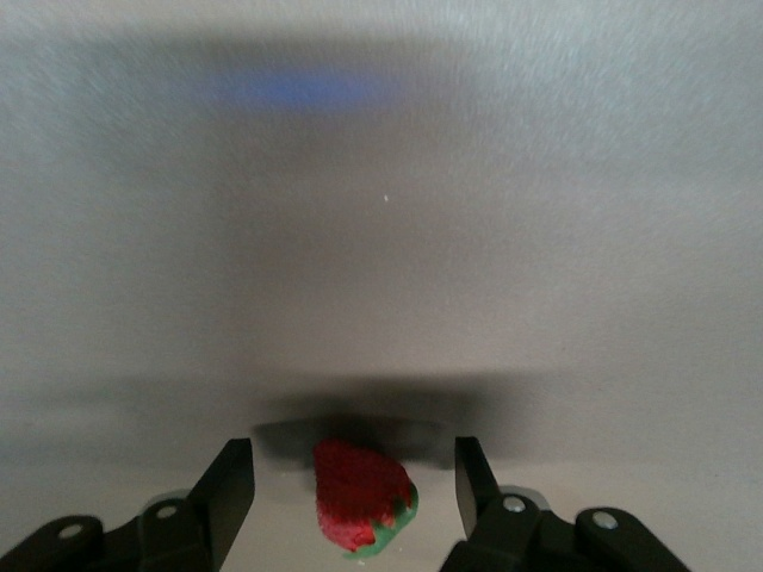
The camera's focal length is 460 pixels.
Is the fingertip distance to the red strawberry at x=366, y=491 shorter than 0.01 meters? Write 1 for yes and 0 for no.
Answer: 0
